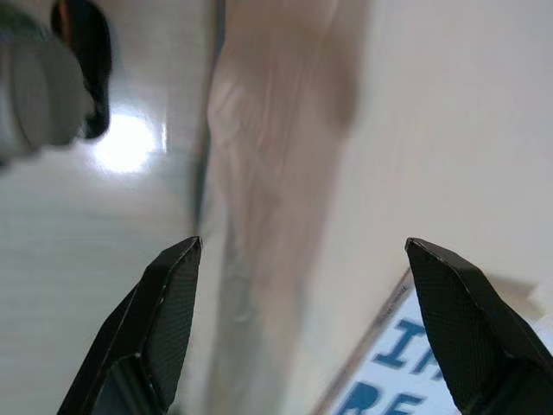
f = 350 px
Query: The point at (x=156, y=374) from the point at (x=467, y=14), distance, in centimetres? A rough figure will do. Just the number.
Result: 17
Query: Distance from camera to the point at (x=343, y=354): does it exceed 30 centimeters? Answer yes or no.
Result: no
Query: what is distance of the point at (x=467, y=14) to the camera
In centimetres, please. A rough figure will do. Just the number.
Result: 14
Query: Compute the depth of the point at (x=378, y=315) in camera coordinates. In centimetres, please. A rough figure will do. Just the number.
Result: 21
Query: Find the difference in distance from the camera, the point at (x=168, y=154) versus the point at (x=156, y=374). In centimetres, please. A rough figure will do. Just the number.
Result: 53
Query: Distance of the point at (x=451, y=272) from camera < 6 centimeters? Answer yes or no.
Result: no
Query: What's the depth to the point at (x=397, y=106), in centimetres? A rough figure will do. Just the number.
Result: 16
Query: What's the as-the-crow-flies distance from the point at (x=343, y=354) to the point at (x=378, y=315), in centimetres? A rough figure will do. Just the number.
Result: 4
